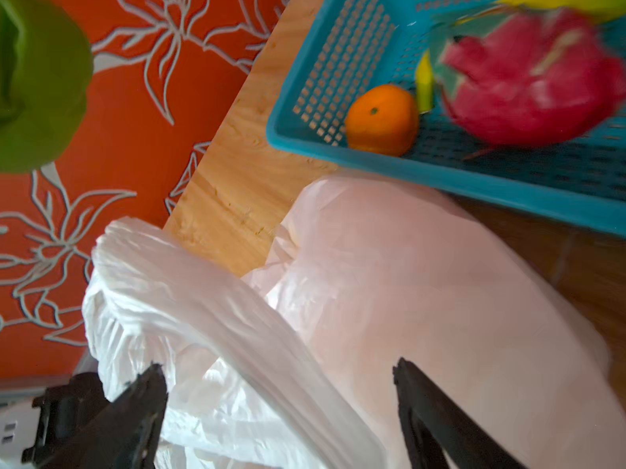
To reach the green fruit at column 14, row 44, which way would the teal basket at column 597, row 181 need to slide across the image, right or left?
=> left
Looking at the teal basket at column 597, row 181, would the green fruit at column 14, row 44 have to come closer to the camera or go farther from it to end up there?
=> farther
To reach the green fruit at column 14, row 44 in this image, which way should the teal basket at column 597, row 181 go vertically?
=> up
